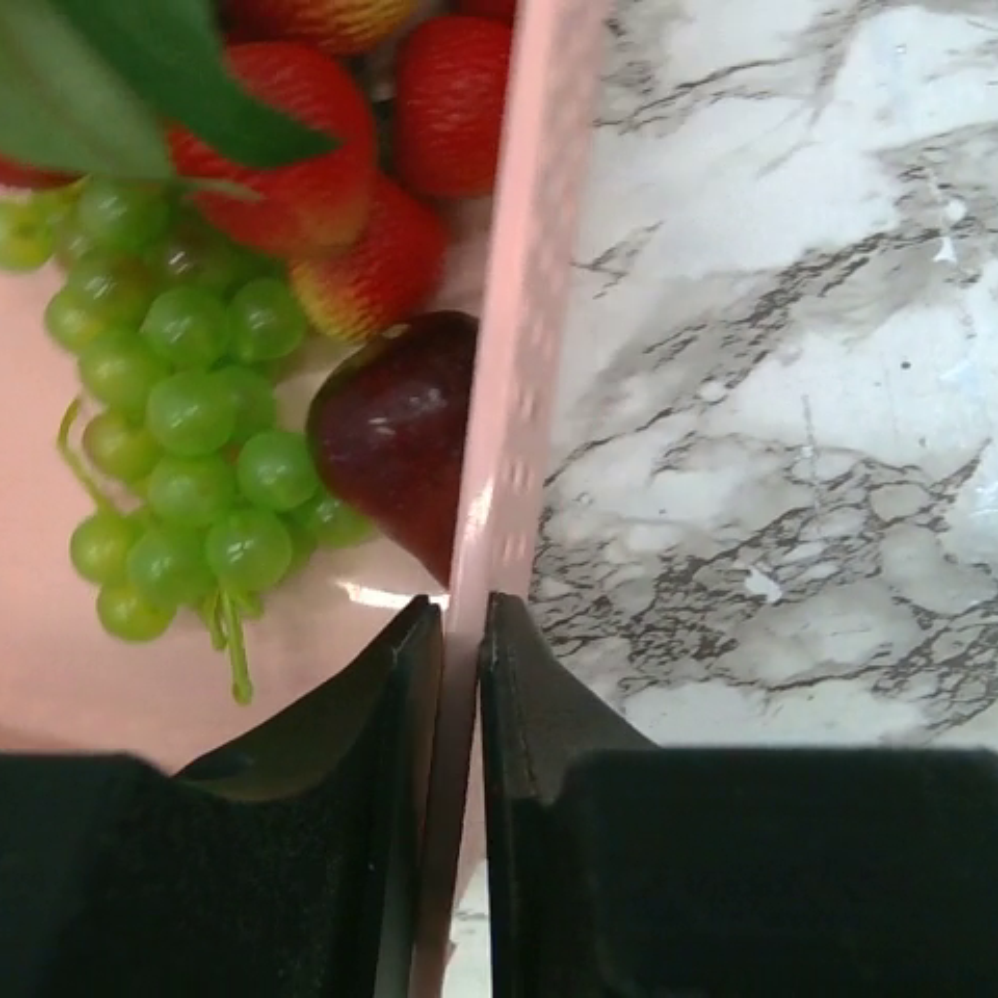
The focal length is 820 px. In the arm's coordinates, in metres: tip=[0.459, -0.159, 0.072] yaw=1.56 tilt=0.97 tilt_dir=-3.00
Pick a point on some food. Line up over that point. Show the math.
Food: at (389, 416)
Spot straight below the gripper: (518, 602)
Error right in the image ≈ -0.017 m
Error up in the image ≈ 0.039 m
Image right, in the arm's axes = (cos(yaw), sin(yaw)) = (cos(1.56), sin(1.56)) = (0.011, 1.000)
Image up, in the arm's axes = (-sin(yaw), cos(yaw)) = (-1.000, 0.011)
Move = error right × image right + error up × image up = -0.017 × (0.011, 1.000) + 0.039 × (-1.000, 0.011) = (-0.039, -0.017) m
Goal = tip + move = (0.459, -0.159) + (-0.039, -0.017) = (0.420, -0.176) m
Length of the move = √((-0.039)² + (-0.017)²) = 0.043 m
Lined up to begin with (within 0.02 m)? 0.043 ≥ 0.02, so no
